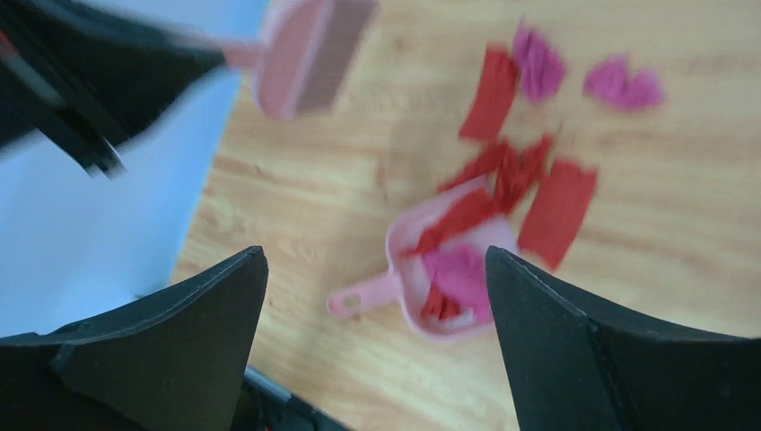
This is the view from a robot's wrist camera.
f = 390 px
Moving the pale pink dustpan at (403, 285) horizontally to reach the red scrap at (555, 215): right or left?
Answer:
right
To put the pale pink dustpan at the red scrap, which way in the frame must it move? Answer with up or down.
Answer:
up
